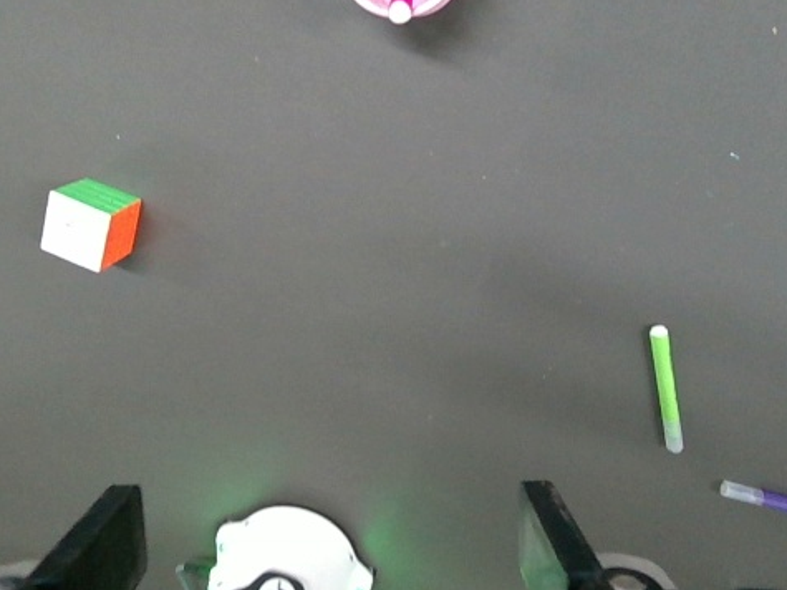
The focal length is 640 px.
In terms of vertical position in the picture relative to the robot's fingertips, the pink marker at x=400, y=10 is further up.
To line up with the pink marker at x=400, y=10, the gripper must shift right.
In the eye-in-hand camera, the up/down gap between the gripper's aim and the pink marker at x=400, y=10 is 0.219 m up.
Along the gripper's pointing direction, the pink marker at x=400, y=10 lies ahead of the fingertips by 0.281 m.
